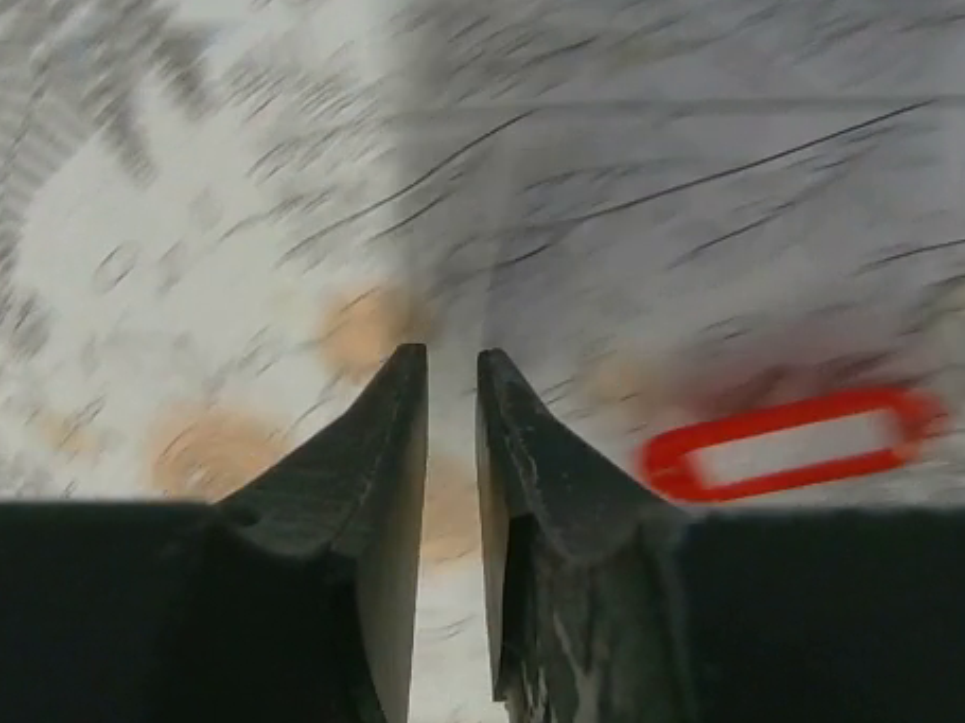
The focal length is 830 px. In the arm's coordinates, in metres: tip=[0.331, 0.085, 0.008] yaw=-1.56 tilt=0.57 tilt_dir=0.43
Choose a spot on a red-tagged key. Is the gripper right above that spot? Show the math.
Red-tagged key: pixel (709, 463)
Spot straight below the gripper: (456, 355)
Error right in the picture ≈ 0.046 m
Error up in the picture ≈ -0.014 m
Picture right, in the arm's axes = (cos(yaw), sin(yaw)) = (cos(-1.56), sin(-1.56)) = (0.011, -1.000)
Picture up, in the arm's axes = (-sin(yaw), cos(yaw)) = (1.000, 0.011)
Move = error right * picture right + error up * picture up = 0.046 * (0.011, -1.000) + (-0.014) * (1.000, 0.011) = (-0.013, -0.046) m
Goal = tip + move = (0.331, 0.085) + (-0.013, -0.046) = (0.318, 0.039) m
Length of the move = sqrt((-0.013)^2 + (-0.046)^2) = 0.048 m
Lined up (within 0.02 m)? 0.048 >= 0.02, so no
